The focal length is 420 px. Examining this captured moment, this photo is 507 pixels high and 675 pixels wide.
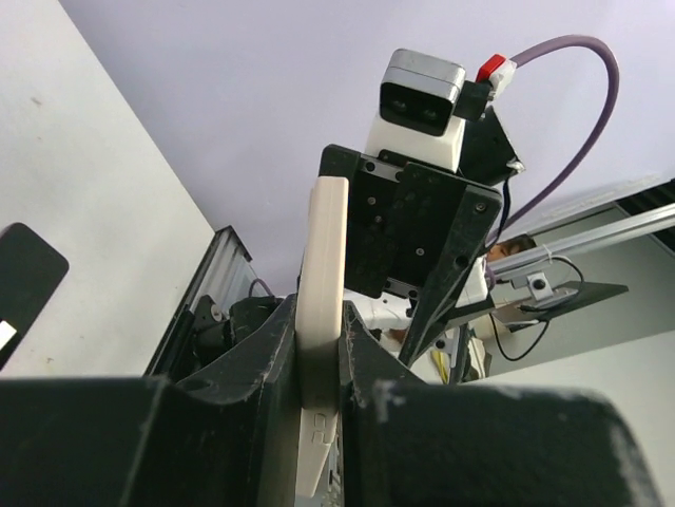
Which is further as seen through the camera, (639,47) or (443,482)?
(639,47)

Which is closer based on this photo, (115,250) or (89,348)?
(89,348)

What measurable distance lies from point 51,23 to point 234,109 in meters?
0.277

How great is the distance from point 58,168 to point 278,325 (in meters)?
0.514

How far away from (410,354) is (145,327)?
432mm

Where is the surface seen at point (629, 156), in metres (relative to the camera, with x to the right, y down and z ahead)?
(0.608, -0.209, 0.848)

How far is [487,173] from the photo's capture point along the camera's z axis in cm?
30.4

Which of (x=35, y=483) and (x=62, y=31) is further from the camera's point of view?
(x=62, y=31)

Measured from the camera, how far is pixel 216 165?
2.595ft

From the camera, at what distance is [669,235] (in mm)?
2855

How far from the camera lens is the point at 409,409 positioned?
0.033m

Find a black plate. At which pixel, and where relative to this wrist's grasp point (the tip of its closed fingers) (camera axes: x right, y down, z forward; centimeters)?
(417,228), offset (5.7, -3.6, 11.3)

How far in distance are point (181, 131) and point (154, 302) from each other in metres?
0.339

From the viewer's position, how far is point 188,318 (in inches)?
24.82

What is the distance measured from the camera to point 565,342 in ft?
8.507

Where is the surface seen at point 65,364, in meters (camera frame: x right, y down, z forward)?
(-0.277, 0.110, 0.421)

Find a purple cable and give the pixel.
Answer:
(575, 41)

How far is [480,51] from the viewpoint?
70.9 centimetres

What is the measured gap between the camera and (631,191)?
89.9 cm
